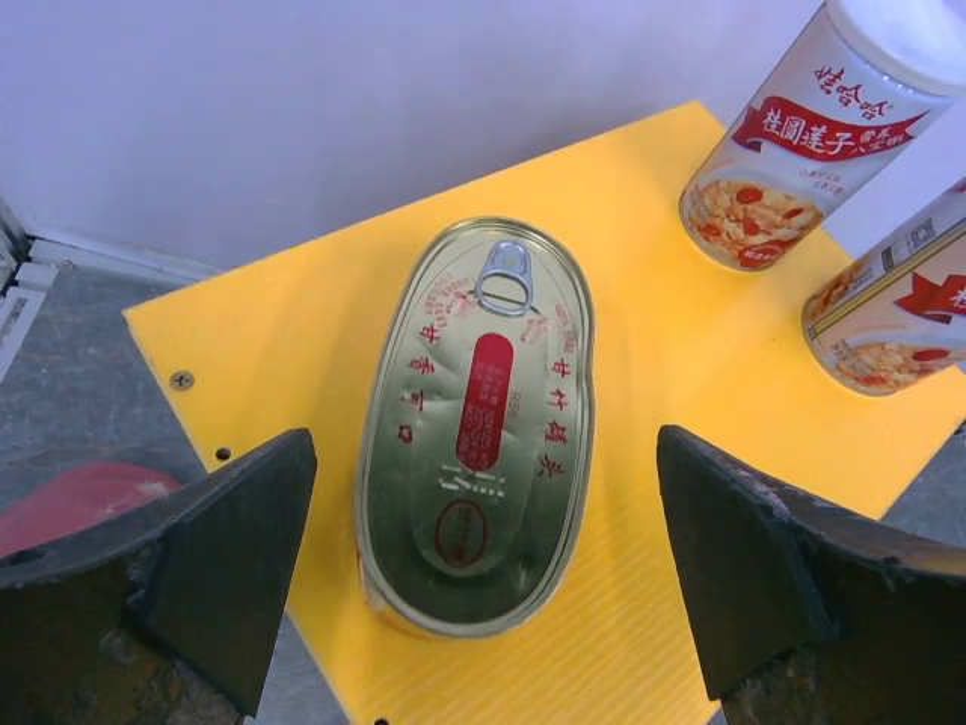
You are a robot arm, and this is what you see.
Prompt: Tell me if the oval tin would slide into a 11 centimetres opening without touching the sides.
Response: yes

